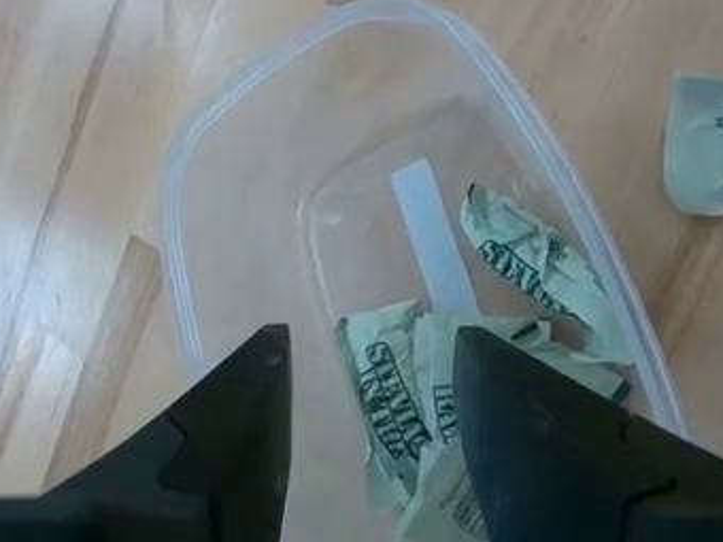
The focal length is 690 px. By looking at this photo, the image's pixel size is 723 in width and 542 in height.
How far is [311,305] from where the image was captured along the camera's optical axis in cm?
20.4

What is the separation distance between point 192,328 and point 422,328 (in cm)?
8.3

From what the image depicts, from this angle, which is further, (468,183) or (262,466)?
(468,183)

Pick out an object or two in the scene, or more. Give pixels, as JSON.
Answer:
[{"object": "clear bin", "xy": [192, 185]}]

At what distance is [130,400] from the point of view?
0.24 m

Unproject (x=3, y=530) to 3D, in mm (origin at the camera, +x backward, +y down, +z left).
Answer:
(-35, 13, 18)

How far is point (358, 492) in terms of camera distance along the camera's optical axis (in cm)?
19.6

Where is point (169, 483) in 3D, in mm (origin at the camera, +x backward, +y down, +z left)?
(-60, 19, 17)

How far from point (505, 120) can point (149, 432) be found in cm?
13.5

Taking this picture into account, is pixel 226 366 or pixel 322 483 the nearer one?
pixel 226 366

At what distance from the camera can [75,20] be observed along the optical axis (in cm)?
25.8

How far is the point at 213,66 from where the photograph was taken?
0.736 feet

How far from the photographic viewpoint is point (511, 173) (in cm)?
17.7

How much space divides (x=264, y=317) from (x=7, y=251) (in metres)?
0.13

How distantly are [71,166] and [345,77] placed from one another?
121mm

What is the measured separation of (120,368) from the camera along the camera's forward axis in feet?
0.79

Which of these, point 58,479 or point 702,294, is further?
point 58,479

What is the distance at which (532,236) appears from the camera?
0.506ft
